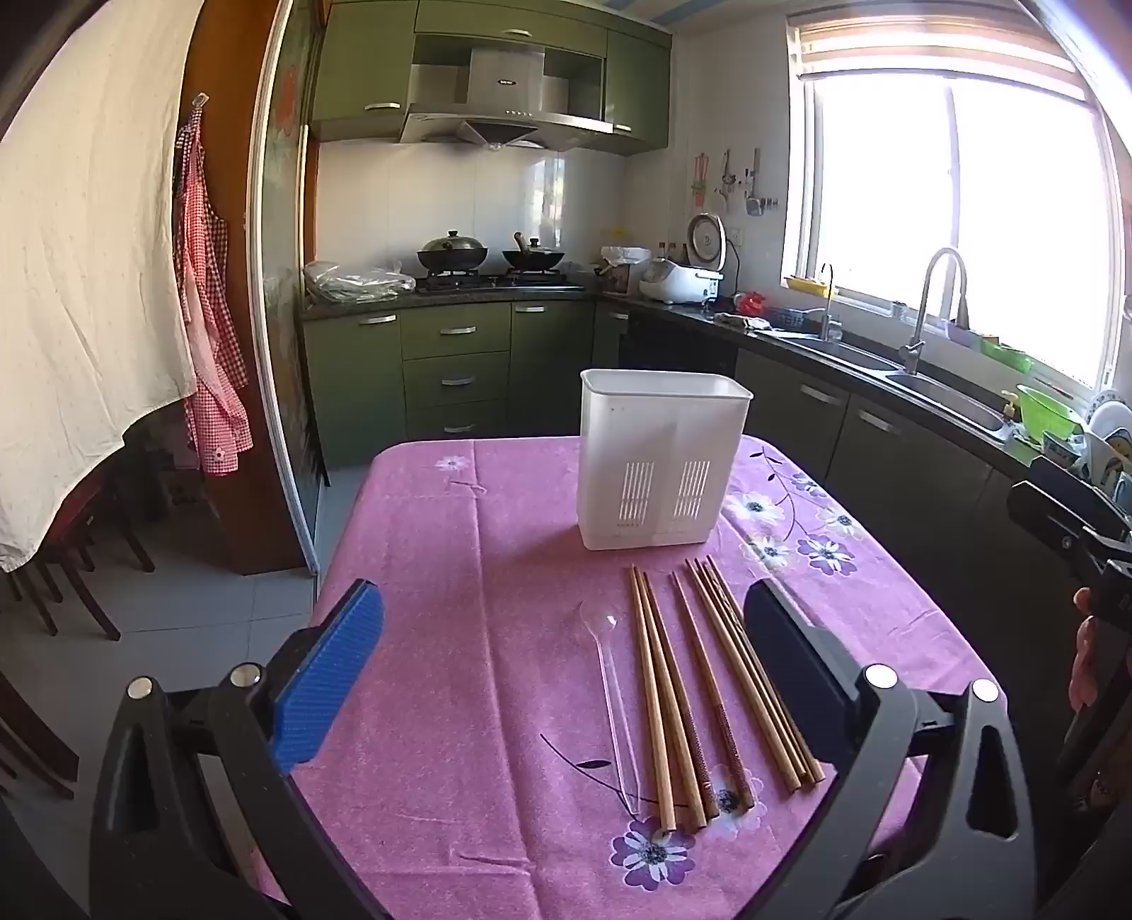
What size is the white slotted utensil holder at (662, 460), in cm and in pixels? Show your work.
True size ≈ 16.6 cm
Edges: (661, 546), (666, 372)
Size in pixels = sqrt((666 - 661)^2 + (546 - 372)^2) = 174 px
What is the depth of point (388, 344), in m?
1.609
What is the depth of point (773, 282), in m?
1.580
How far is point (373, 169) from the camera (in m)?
1.644
